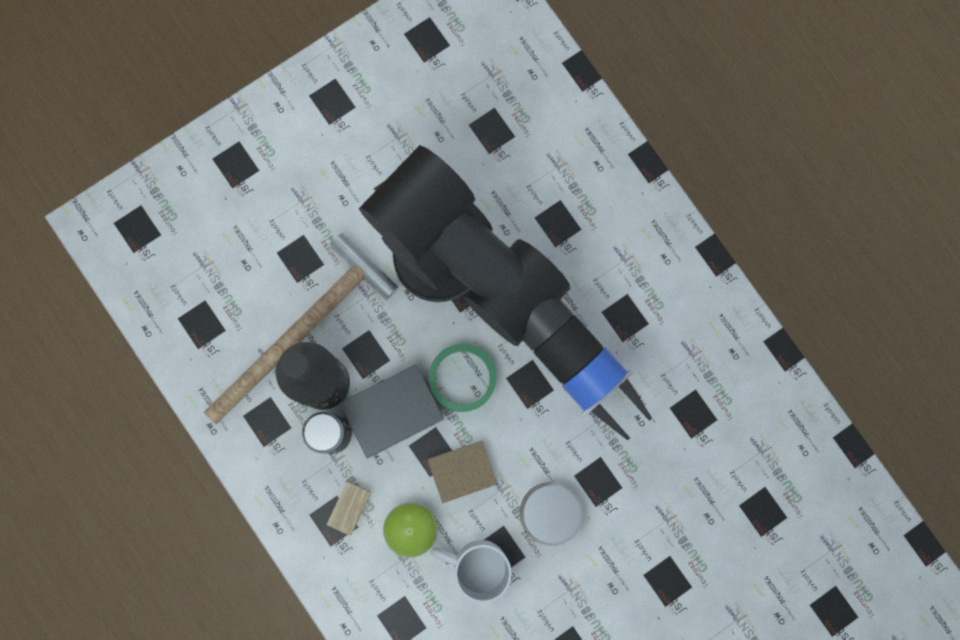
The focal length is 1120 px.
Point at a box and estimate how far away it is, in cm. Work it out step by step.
Pixel: (391, 411)
Edge pixels: (353, 430), (430, 392)
Span in the image = sqrt((430 - 353)^2 + (430 - 392)^2) = 86 px
Actual span ≈ 11.6 cm
Depth = focal length * actual span / span in the image = 1120 * 11.6 / 86 = 151.1 cm
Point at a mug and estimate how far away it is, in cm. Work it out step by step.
Pixel: (479, 570)
Edge pixels: (455, 580), (498, 547)
Span in the image = sqrt((498 - 455)^2 + (580 - 547)^2) = 54 px
Actual span ≈ 7.4 cm
Depth = focal length * actual span / span in the image = 1120 * 7.4 / 54 = 153.5 cm
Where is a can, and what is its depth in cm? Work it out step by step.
Pixel: (551, 513)
Edge pixels: (529, 491), (573, 535)
Span in the image = sqrt((573 - 529)^2 + (535 - 491)^2) = 62 px
Actual span ≈ 8.5 cm
Depth = focal length * actual span / span in the image = 1120 * 8.5 / 62 = 153.5 cm
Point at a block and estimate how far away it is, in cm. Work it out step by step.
Pixel: (349, 508)
Edge pixels: (339, 529), (359, 486)
Span in the image = sqrt((359 - 339)^2 + (529 - 486)^2) = 47 px
Actual span ≈ 6.4 cm
Depth = focal length * actual span / span in the image = 1120 * 6.4 / 47 = 152.5 cm
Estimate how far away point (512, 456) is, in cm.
155.9
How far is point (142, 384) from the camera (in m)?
2.484
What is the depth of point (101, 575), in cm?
243.1
